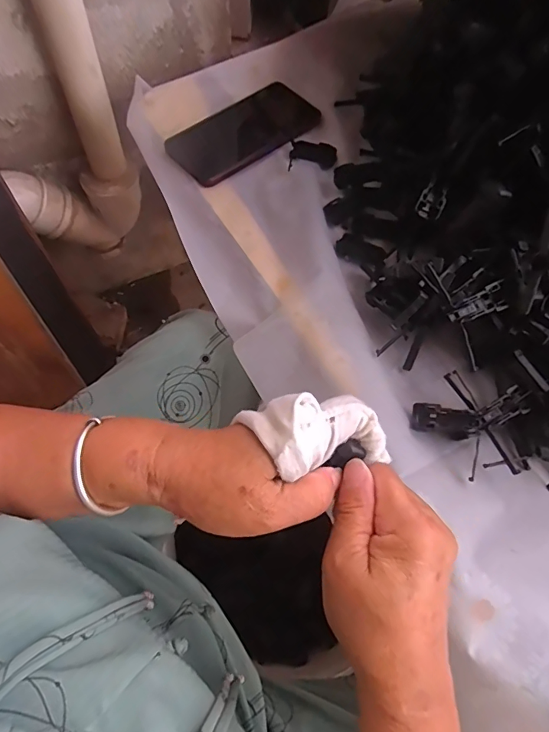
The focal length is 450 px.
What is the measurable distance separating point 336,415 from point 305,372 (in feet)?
0.37

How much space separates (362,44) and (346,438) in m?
0.52

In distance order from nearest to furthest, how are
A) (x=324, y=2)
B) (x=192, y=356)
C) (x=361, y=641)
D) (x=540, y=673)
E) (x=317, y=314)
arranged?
(x=361, y=641) → (x=540, y=673) → (x=317, y=314) → (x=192, y=356) → (x=324, y=2)

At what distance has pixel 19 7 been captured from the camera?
1.524 ft

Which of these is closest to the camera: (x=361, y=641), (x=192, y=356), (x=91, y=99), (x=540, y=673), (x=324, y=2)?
(x=361, y=641)

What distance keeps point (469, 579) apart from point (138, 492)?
21.8cm

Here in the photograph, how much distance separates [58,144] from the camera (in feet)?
2.06

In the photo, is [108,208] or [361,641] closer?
[361,641]

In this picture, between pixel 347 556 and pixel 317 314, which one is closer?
pixel 347 556

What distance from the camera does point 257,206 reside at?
1.464 ft

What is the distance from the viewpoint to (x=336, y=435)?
24.6 centimetres

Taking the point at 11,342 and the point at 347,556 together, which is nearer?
the point at 347,556

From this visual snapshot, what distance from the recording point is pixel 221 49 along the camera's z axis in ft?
1.99

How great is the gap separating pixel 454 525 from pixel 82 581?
237 mm

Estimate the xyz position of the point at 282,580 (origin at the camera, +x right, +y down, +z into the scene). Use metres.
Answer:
(0.010, 0.259, 0.545)

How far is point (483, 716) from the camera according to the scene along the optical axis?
10.75 inches

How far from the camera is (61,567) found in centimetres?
23.7

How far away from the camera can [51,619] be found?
0.672 ft

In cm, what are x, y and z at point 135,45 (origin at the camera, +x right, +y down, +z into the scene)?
(-17.2, -39.7, 55.8)

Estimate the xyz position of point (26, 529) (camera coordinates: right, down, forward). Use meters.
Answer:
(-0.132, 0.087, 0.240)

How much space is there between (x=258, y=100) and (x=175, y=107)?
92 mm

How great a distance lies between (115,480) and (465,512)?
9.30 inches

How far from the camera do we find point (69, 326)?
2.516 ft
